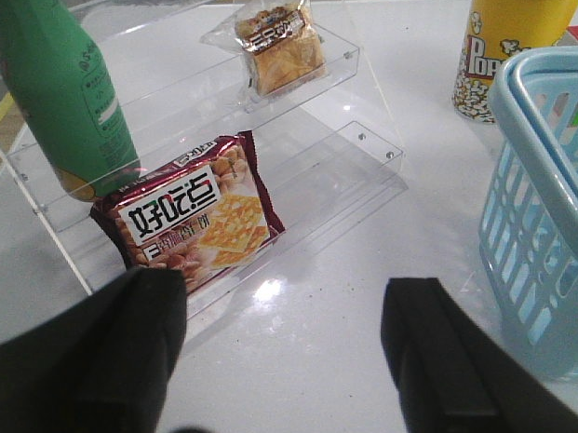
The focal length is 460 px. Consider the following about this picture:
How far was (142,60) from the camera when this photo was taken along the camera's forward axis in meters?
0.716

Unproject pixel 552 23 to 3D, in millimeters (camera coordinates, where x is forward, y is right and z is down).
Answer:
(470, 274, -201)

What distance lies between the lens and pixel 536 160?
0.283m

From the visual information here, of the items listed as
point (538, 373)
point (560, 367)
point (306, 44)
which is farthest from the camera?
point (306, 44)

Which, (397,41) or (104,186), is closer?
(104,186)

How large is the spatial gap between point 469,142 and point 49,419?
0.573 m

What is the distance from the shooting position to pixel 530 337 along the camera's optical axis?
36.7cm

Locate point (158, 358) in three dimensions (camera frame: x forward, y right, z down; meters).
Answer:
(0.089, -0.025, 0.027)

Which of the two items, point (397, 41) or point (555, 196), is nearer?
point (555, 196)

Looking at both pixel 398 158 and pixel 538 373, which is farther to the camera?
pixel 398 158

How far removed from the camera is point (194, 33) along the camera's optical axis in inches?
30.08

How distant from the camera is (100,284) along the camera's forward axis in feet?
1.471

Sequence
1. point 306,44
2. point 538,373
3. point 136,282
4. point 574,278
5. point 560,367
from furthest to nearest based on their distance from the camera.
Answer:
point 306,44, point 538,373, point 560,367, point 574,278, point 136,282

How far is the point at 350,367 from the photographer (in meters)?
0.389

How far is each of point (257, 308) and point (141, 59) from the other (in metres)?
0.487

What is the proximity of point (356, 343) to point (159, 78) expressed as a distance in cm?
49.2

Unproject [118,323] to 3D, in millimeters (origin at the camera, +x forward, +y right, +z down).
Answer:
(91, -33, 21)

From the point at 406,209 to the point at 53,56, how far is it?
1.180ft

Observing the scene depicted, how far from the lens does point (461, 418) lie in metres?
0.072

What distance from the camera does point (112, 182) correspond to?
0.366 m

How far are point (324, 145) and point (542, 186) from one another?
321 mm

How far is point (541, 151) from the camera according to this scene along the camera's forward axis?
0.283 metres

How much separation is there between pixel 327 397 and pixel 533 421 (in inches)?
12.83
